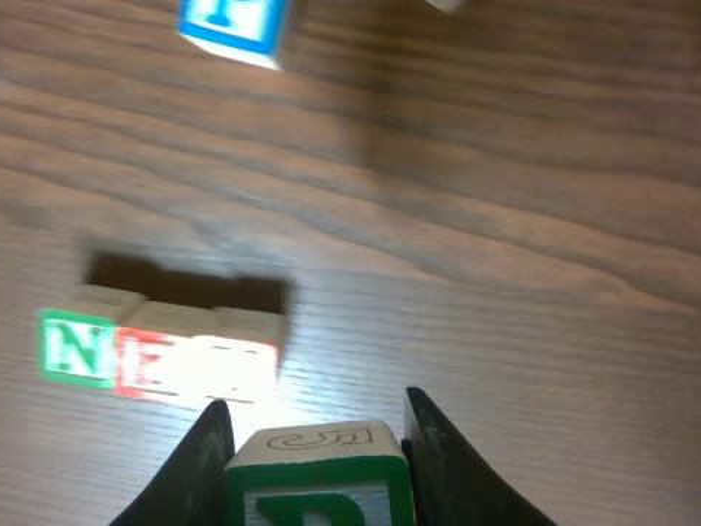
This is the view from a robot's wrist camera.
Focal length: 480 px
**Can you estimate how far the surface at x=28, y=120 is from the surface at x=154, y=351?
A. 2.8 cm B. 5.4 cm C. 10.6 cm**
C. 10.6 cm

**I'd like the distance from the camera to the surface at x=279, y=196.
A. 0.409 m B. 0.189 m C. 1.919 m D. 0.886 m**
B. 0.189 m

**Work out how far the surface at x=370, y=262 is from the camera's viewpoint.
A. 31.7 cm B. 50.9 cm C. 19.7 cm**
C. 19.7 cm

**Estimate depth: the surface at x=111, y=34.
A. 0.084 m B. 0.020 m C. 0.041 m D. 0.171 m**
D. 0.171 m

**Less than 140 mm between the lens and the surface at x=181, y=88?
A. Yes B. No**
B. No

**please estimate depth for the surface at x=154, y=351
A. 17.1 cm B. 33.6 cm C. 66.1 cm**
A. 17.1 cm

